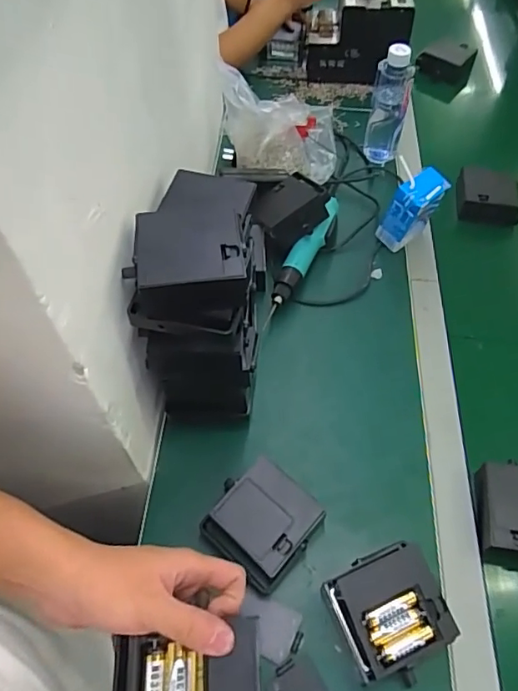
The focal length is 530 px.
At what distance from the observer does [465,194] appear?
2.582 feet

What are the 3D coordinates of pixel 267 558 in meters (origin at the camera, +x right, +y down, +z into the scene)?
(0.009, 0.194, 0.500)

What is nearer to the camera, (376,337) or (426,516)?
(426,516)

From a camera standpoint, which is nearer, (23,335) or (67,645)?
(23,335)

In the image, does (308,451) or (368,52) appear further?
(368,52)

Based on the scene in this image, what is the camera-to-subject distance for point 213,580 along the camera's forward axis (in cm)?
38.8

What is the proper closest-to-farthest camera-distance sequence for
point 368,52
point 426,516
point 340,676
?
point 340,676, point 426,516, point 368,52

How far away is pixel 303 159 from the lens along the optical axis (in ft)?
2.67

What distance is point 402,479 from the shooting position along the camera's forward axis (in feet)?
1.87

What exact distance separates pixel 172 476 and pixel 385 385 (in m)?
0.27

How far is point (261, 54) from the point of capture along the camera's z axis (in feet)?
3.53

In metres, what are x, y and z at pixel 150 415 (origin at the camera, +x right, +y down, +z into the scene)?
(-0.115, 0.074, 0.585)

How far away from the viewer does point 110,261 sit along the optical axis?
1.400 feet

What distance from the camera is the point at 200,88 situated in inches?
33.05

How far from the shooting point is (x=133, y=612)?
351mm

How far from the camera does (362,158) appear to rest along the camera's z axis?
893mm

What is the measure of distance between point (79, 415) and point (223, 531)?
176mm

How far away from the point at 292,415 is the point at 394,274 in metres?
0.26

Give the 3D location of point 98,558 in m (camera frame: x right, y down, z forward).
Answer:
(-0.104, 0.139, 0.366)

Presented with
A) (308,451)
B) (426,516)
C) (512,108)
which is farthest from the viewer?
(512,108)

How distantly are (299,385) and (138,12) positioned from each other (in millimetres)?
526

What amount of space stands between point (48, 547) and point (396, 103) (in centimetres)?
74.5

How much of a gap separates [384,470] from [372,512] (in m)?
0.05
